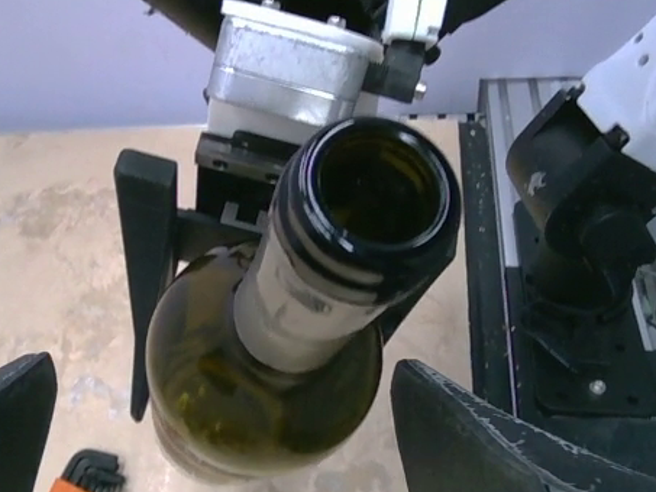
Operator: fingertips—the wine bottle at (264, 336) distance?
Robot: roughly 1.7 cm
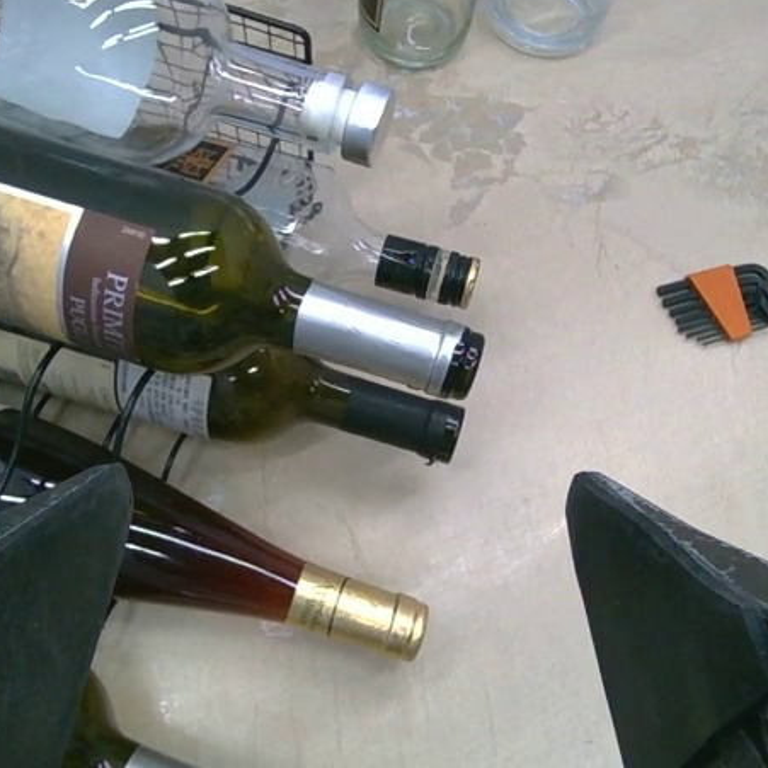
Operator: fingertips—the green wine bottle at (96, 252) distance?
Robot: roughly 14.9 cm
